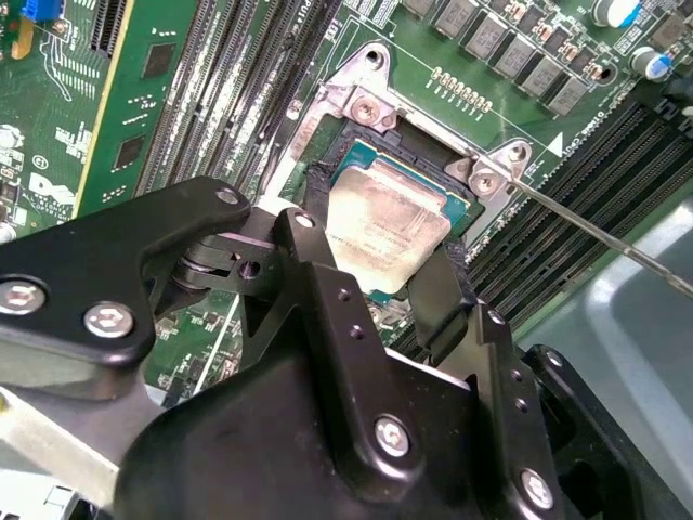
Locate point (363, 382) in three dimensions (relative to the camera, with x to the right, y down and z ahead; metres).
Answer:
(0.003, 0.020, 0.068)

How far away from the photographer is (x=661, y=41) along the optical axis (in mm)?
120

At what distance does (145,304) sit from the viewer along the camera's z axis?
67mm

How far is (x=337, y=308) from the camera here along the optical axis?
0.265 feet

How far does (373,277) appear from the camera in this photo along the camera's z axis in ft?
0.514

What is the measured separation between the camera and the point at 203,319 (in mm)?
191

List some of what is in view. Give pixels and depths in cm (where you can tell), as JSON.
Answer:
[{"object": "thin wire locking lever", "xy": [605, 242]}, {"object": "green expansion card", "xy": [142, 98], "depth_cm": 11.6}, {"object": "cpu", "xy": [384, 217], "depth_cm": 14.2}]

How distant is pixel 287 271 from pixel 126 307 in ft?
0.127

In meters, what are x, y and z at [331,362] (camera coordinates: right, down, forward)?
(-0.002, 0.017, 0.070)

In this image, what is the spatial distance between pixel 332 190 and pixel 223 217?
0.157 ft

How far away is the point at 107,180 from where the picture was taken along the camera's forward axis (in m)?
0.126

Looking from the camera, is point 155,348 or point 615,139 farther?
point 155,348

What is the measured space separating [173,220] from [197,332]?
0.396ft

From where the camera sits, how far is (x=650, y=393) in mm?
135

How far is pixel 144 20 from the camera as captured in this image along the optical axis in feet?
0.323

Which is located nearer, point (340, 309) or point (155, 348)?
point (340, 309)

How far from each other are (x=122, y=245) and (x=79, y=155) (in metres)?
0.095

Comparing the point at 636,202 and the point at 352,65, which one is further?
the point at 636,202
